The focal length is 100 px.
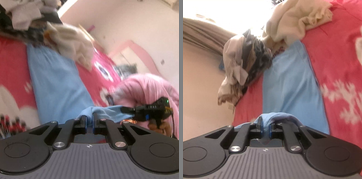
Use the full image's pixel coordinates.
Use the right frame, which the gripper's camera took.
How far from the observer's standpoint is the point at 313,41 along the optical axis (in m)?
0.297

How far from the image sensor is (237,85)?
2.111 feet

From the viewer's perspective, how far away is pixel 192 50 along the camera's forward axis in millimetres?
1472

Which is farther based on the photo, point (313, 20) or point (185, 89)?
point (185, 89)

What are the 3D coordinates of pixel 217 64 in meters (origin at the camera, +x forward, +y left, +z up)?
(1.785, 1.086, 0.518)

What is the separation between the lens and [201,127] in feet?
3.474

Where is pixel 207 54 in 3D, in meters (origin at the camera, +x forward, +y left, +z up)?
(1.685, 1.299, 0.727)

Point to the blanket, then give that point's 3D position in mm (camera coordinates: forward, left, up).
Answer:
(342,62), at (190, -161, 65)

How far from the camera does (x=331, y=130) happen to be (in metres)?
0.161

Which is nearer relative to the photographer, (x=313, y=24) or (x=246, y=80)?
(x=313, y=24)

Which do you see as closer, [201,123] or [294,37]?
[294,37]

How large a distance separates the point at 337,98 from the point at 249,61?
457 millimetres

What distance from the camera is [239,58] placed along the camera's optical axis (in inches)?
18.96

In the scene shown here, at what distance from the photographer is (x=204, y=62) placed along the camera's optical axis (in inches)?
62.98

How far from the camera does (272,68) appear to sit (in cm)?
42.3

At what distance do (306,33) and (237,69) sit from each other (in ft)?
1.170

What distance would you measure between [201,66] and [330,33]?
1963mm

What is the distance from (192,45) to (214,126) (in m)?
1.616
